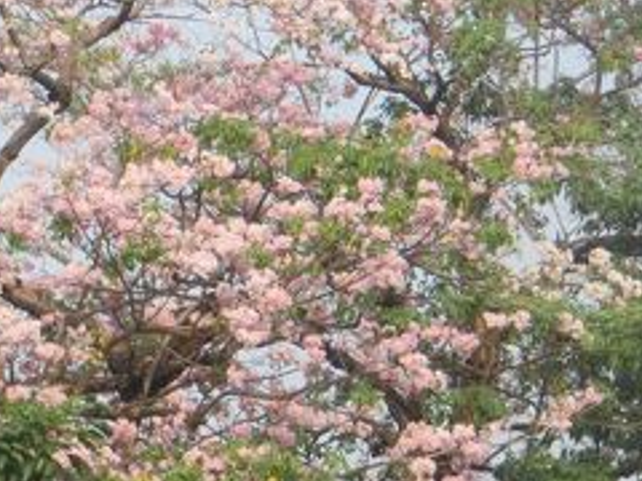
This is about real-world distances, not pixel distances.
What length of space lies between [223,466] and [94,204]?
2.08 m

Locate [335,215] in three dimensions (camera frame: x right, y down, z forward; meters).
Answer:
(0.11, -0.18, 21.00)

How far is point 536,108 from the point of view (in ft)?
92.4

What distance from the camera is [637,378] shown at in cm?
2841

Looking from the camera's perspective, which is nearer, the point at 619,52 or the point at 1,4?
the point at 1,4

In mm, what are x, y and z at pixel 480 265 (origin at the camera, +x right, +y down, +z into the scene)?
(1300, 208, 23779)

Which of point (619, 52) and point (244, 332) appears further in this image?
point (619, 52)

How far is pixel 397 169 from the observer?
21813 millimetres

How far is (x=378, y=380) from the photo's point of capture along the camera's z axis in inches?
924

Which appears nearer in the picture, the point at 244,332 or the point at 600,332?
the point at 244,332

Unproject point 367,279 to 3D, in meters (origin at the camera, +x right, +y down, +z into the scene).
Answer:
(0.35, 0.29, 21.48)

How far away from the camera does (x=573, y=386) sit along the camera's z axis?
91.9 ft

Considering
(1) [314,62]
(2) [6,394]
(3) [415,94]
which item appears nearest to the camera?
(2) [6,394]

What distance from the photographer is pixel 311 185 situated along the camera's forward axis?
850 inches

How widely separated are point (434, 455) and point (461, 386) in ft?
8.40

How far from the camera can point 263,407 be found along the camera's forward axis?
22149mm

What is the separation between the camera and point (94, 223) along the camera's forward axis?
68.6 feet

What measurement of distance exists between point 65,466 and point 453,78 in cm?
1171

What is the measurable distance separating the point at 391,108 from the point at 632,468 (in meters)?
4.36

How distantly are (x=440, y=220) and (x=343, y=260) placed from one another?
0.98 m

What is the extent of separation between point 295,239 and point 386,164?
3.88 feet

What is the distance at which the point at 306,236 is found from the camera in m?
20.9

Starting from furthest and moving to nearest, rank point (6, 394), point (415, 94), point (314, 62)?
1. point (415, 94)
2. point (314, 62)
3. point (6, 394)
